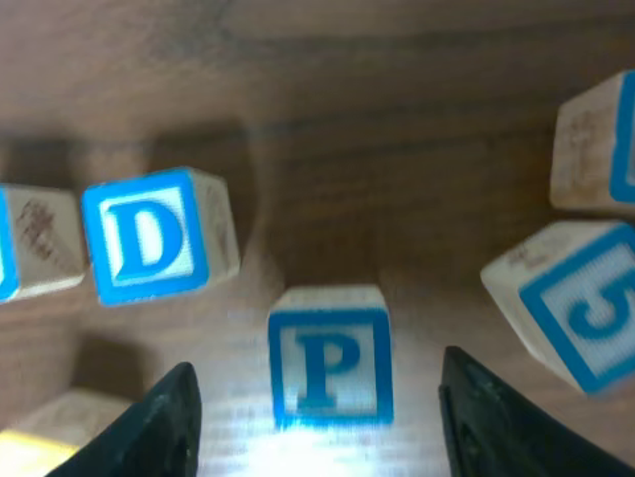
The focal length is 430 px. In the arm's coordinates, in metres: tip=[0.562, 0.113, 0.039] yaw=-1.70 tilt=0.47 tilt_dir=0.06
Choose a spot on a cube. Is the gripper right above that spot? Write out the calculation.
Cube: at (584, 292)
Spot straight below the gripper: (311, 381)
Offset right in the image ≈ 0.063 m
Offset up in the image ≈ 0.023 m
Image right, in the arm's axes = (cos(yaw), sin(yaw)) = (cos(-1.70), sin(-1.70)) = (-0.129, -0.992)
Image up, in the arm's axes = (-sin(yaw), cos(yaw)) = (0.992, -0.129)
Move = offset right × image right + offset up × image up = 0.063 × (-0.129, -0.992) + 0.023 × (0.992, -0.129) = (0.015, -0.065) m
Goal = tip + move = (0.562, 0.113) + (0.015, -0.065) = (0.577, 0.048) m
Distance to move = √(0.015² + (-0.065)²) = 0.067 m
Lined up (within 0.02 m)? 0.067 ≥ 0.02, so no
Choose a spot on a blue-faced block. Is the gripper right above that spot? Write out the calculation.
Blue-faced block: at (328, 319)
Spot straight below the gripper: (311, 381)
Offset right in the image ≈ 0.004 m
Offset up in the image ≈ 0.016 m
Image right, in the arm's axes = (cos(yaw), sin(yaw)) = (cos(-1.70), sin(-1.70)) = (-0.129, -0.992)
Image up, in the arm's axes = (-sin(yaw), cos(yaw)) = (0.992, -0.129)
Move = offset right × image right + offset up × image up = 0.004 × (-0.129, -0.992) + 0.016 × (0.992, -0.129) = (0.015, -0.006) m
Goal = tip + move = (0.562, 0.113) + (0.015, -0.006) = (0.577, 0.107) m
Distance to move = √(0.015² + (-0.006)²) = 0.016 m
Lined up (within 0.02 m)? 0.016 < 0.02, so yes
